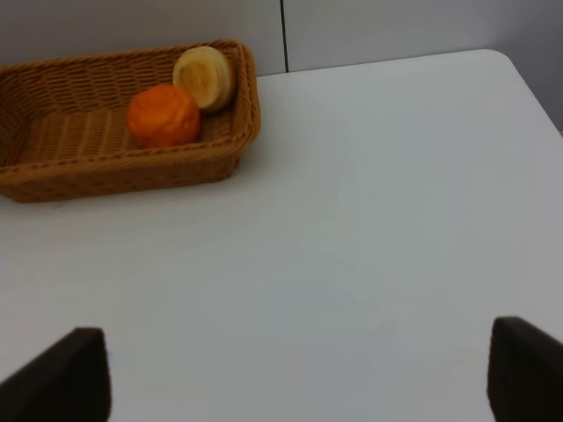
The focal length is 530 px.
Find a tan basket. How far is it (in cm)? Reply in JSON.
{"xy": [67, 145], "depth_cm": 59.1}
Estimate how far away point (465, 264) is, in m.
0.45
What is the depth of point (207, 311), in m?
0.44
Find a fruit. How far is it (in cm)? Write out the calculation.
Pixel: (163, 116)
Opposite edges: (127, 118), (199, 113)
Apparent size = √((199 - 127)² + (118 - 113)²) = 72 px
True size ≈ 7.2 cm
Distance = focal length × true size / apparent size = 530 × 7.2 / 72 = 53.0 cm
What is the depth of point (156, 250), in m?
0.49
